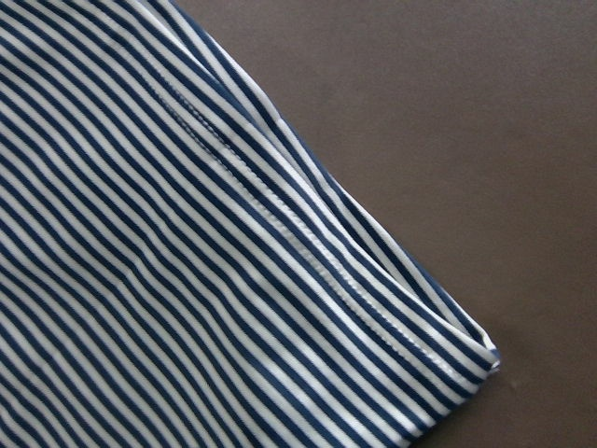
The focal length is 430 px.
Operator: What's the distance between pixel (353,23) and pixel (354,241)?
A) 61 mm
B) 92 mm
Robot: B
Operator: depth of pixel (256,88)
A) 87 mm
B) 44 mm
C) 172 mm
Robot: C
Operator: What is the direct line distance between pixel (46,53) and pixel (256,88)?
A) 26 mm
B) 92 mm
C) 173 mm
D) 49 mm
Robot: B
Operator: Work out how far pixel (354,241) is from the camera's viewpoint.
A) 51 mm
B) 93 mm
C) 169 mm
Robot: C
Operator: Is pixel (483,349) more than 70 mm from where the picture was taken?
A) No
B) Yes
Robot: B
